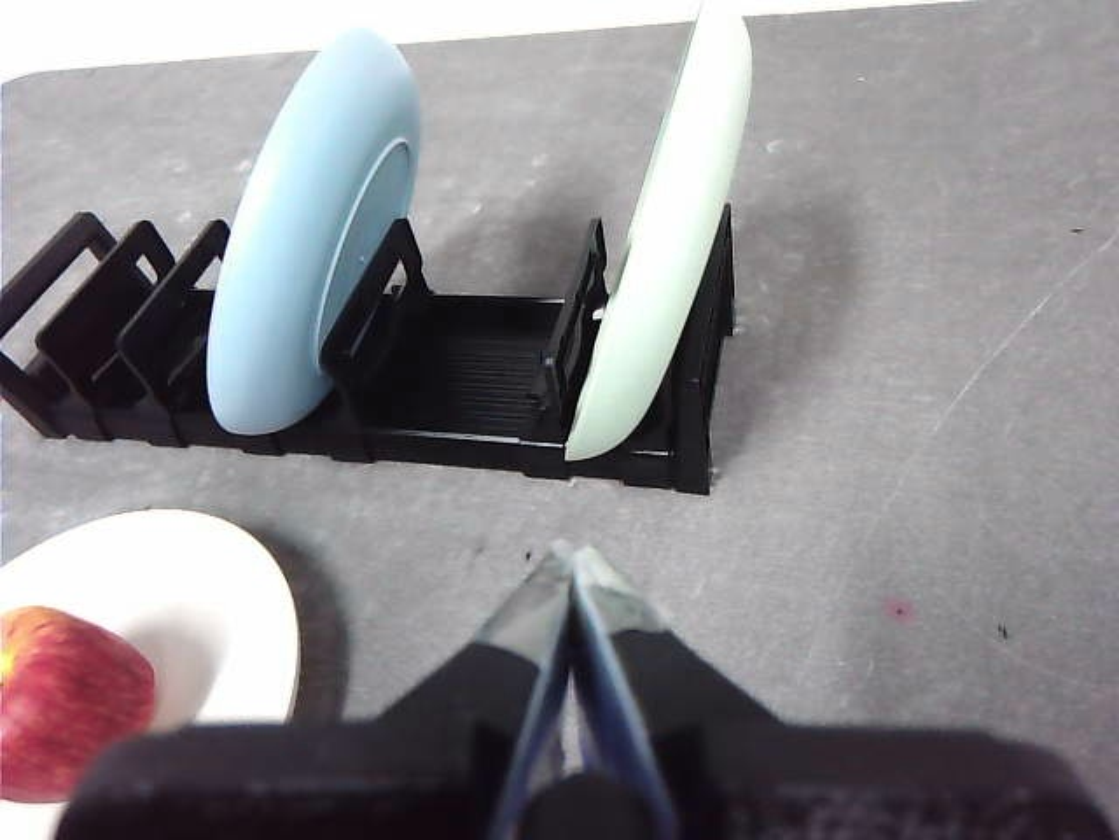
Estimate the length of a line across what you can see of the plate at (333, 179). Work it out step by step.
Physical size ≈ 18.0 cm
Edges: (225, 427), (393, 46)
Size in pixels = √((393 − 225)² + (427 − 46)²) = 416 px
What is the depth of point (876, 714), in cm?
29.3
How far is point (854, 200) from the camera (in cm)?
49.0
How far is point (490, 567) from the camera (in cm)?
36.4
